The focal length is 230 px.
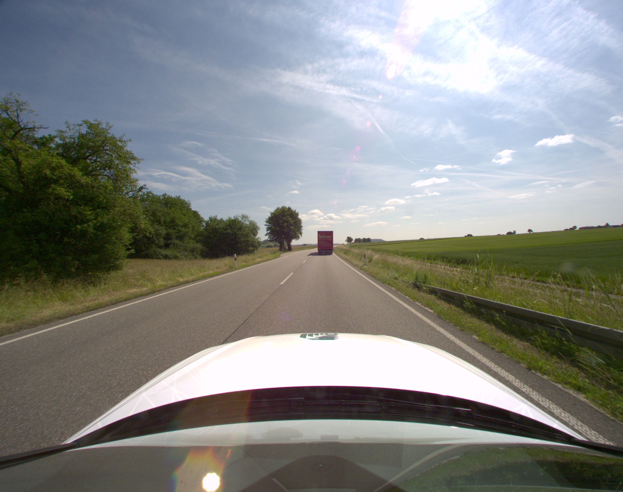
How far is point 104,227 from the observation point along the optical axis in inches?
491

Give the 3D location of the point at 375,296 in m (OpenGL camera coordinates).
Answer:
(1.77, -1.52, -6.93)

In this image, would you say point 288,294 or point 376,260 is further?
point 376,260

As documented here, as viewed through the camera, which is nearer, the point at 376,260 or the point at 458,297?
the point at 458,297

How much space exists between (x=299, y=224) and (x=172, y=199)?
135ft

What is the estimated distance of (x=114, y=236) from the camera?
40.4 feet

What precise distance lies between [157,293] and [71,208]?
8.61m

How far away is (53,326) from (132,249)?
10474mm

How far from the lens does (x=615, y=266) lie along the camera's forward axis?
1284 cm

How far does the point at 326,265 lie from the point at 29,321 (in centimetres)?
1525

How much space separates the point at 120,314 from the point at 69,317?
1.13m

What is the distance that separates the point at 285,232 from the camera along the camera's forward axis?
226 feet

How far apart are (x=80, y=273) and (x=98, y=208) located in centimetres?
347

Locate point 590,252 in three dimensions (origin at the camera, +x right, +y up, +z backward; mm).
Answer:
(24429, -733, -20768)

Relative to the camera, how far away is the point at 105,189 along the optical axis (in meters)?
13.8

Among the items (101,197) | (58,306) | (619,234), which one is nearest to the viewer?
(58,306)

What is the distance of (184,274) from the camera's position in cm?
1383

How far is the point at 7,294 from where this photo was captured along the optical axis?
7715 mm

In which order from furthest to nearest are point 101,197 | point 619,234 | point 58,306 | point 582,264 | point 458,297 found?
1. point 619,234
2. point 582,264
3. point 101,197
4. point 58,306
5. point 458,297

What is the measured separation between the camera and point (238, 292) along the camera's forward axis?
7.88 metres

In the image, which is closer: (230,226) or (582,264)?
(582,264)

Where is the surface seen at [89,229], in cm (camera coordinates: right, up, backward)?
(-1088, 74, -1117)

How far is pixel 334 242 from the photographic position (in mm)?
37447
